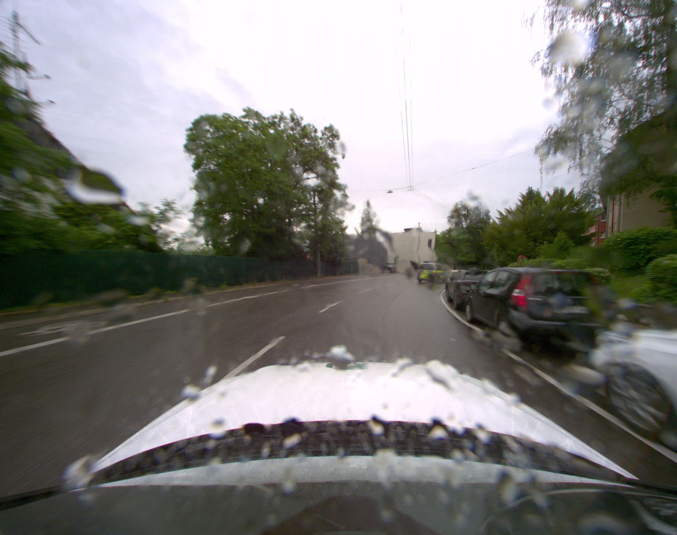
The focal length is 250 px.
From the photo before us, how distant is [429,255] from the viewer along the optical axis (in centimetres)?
4910

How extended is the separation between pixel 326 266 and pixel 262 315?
19.7 metres

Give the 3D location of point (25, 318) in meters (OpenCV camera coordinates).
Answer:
(-7.80, 1.28, 6.22)

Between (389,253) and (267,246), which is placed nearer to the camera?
(267,246)

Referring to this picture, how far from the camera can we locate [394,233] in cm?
4932

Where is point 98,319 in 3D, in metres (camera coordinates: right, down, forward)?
(-6.49, 1.40, 6.71)

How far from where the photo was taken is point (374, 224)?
62236 millimetres

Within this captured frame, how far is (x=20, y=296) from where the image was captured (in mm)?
7073

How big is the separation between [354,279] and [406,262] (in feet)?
81.8

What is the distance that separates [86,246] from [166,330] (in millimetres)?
7009

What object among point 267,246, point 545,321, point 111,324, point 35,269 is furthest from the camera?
point 267,246

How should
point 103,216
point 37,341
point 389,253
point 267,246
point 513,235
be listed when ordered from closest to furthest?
1. point 37,341
2. point 103,216
3. point 267,246
4. point 513,235
5. point 389,253

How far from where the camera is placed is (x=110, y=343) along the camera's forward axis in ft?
15.4

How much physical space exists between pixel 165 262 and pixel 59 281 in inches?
150

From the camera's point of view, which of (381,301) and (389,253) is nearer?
(381,301)

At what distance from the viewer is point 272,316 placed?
7441 millimetres

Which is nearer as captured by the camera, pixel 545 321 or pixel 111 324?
pixel 545 321

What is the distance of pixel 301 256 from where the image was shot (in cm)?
2785

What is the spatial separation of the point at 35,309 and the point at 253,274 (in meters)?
10.8

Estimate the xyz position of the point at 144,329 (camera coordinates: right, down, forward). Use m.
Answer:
(-4.67, 1.47, 5.96)

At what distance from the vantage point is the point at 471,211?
2184 inches

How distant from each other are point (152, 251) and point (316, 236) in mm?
12518

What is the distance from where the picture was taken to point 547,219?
21.1 meters
